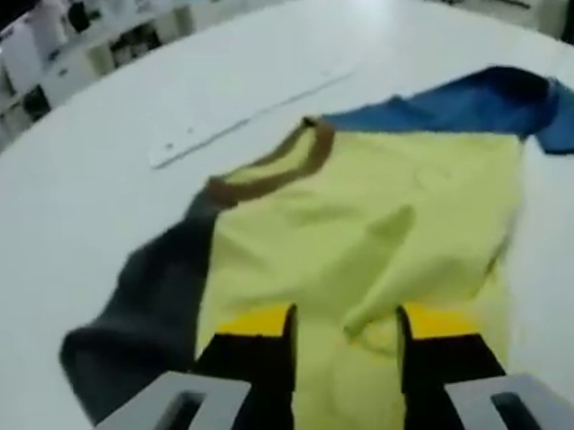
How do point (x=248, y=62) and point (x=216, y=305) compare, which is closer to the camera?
That would be point (x=216, y=305).
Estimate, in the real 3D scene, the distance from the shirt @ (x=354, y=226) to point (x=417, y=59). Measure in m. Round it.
Looks like 0.32 m.
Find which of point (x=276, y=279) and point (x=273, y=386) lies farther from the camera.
The farther one is point (x=276, y=279).
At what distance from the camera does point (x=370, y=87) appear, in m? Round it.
Approximately 0.35 m.
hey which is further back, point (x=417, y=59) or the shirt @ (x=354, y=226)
Point (x=417, y=59) is the farther one.
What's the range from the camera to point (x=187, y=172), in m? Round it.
It's roughly 0.32 m from the lens.
